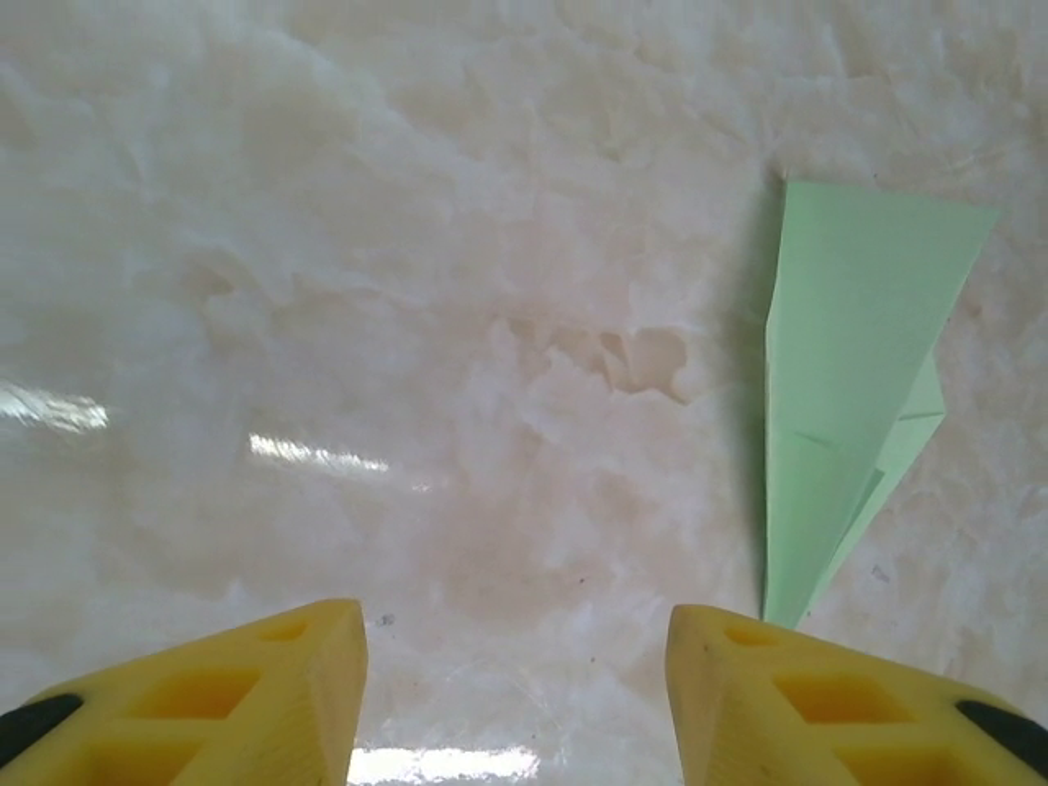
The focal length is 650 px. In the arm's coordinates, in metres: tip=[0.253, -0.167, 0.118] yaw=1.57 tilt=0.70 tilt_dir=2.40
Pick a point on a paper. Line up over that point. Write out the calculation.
Paper: pixel (875, 262)
Spot straight below the gripper: (335, 528)
Gap right in the picture ≈ 0.229 m
Gap up in the picture ≈ 0.102 m
Picture right, in the arm's axes = (cos(yaw), sin(yaw)) = (cos(1.57), sin(1.57)) = (0.001, 1.000)
Picture up, in the arm's axes = (-sin(yaw), cos(yaw)) = (-1.000, 0.001)
Move = gap right · picture right + gap up · picture up = 0.229 · (0.001, 1.000) + 0.102 · (-1.000, 0.001) = (-0.102, 0.229) m
Target = tip + move = (0.253, -0.167) + (-0.102, 0.229) = (0.151, 0.062) m
Distance to move = √((-0.102)² + 0.229²) = 0.251 m
Lined up to begin with (within 0.02 m)? 0.251 ≥ 0.02, so no
